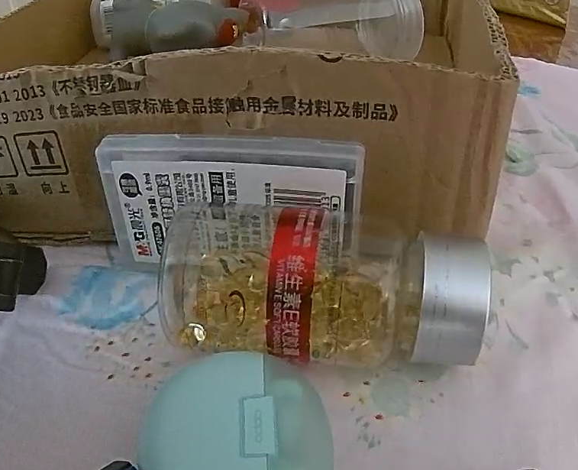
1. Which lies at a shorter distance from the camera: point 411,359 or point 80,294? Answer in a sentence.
In this photo, of point 411,359 and point 80,294, the one closer to the camera is point 411,359.
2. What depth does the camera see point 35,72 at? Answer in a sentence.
Point 35,72 is at a depth of 17.6 cm.
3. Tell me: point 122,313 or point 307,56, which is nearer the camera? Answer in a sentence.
Comparing how far point 122,313 and point 307,56 are from the camera, the nearer is point 307,56.
